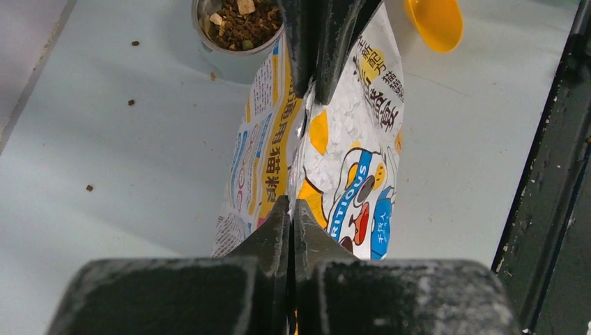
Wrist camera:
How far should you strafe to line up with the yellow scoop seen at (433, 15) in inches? right: 7.4
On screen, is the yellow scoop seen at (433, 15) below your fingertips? no
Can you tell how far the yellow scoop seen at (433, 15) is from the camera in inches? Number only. 15.7
